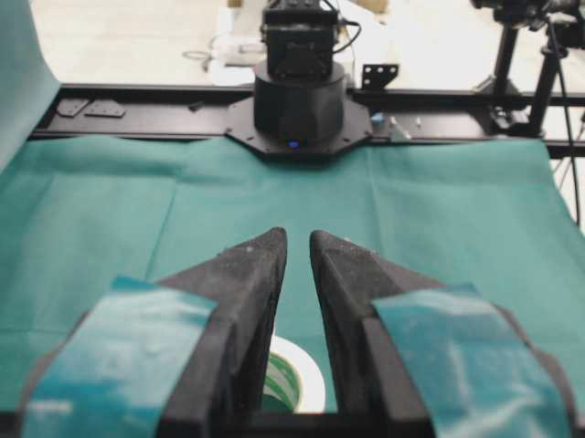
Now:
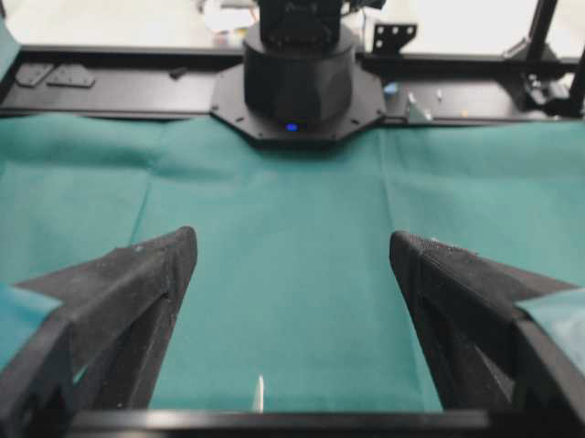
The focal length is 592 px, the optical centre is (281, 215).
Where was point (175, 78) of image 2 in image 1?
[194, 110]
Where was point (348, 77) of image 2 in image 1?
[340, 103]
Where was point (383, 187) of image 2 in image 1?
[370, 190]
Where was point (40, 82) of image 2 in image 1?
[78, 113]
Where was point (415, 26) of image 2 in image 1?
[397, 66]
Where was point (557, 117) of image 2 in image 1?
[517, 137]
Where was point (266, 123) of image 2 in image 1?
[272, 141]
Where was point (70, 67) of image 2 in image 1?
[104, 102]
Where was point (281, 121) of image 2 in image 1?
[284, 139]
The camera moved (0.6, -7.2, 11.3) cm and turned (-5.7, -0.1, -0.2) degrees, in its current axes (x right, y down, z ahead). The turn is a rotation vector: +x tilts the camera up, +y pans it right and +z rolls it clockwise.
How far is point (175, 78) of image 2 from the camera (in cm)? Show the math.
Same point in image 1: (194, 110)
Lens distortion: small
With the camera's turn undone = (194, 110) rotated by (5.7, 0.1, 0.2) degrees = (194, 48)
Parallax in y = 48 - 78 = -30 px
Pixels from centre = 48 - 215 = -167 px
Depth = (focal length * move down - pixels from centre * move ahead) / parallax = (592 * (-7.2) - (-167) * 11.3) / (-30) = (-4262.4 - (-1887.1)) / (-30) = -2375.3 / (-30) = 79.2 cm
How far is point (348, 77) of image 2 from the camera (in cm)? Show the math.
Same point in image 1: (340, 103)
Lens distortion: small
With the camera's turn undone = (340, 103) rotated by (5.7, 0.1, 0.2) degrees = (343, 41)
Parallax in y = 41 - 77 = -36 px
Pixels from centre = 41 - 215 = -174 px
Depth = (focal length * move down - pixels from centre * move ahead) / parallax = (592 * (-7.2) - (-174) * 11.3) / (-36) = (-4262.4 - (-1966.2)) / (-36) = -2296.2 / (-36) = 63.8 cm
